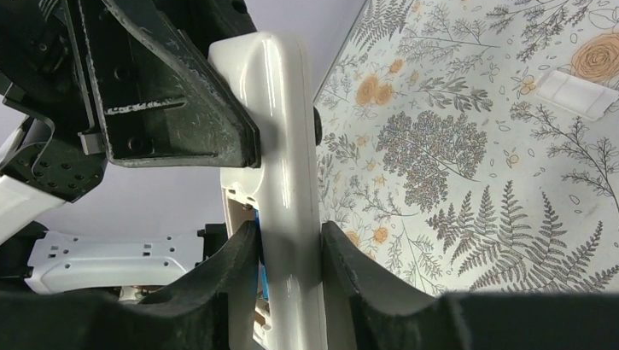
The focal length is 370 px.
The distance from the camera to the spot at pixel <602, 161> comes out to 265 mm.
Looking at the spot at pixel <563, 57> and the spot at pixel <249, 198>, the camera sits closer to the spot at pixel <249, 198>.
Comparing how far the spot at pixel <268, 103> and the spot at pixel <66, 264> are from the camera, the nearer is the spot at pixel <268, 103>.
